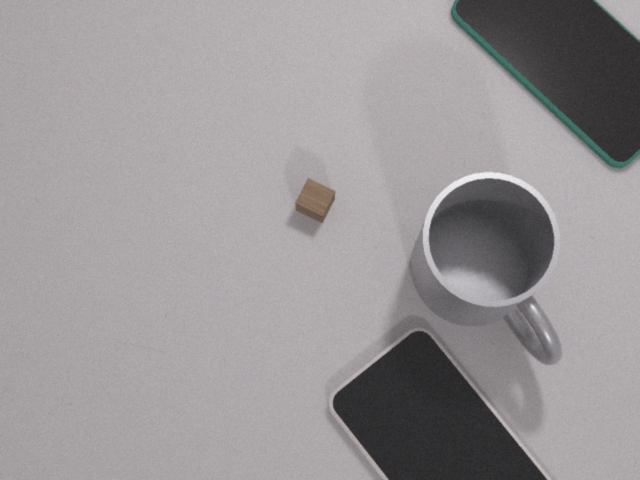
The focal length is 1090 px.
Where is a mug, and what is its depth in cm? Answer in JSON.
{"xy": [490, 258], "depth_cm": 63.7}
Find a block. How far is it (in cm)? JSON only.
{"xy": [315, 200], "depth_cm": 62.8}
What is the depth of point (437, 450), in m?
0.610
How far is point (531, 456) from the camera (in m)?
0.610
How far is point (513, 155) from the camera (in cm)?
65.4
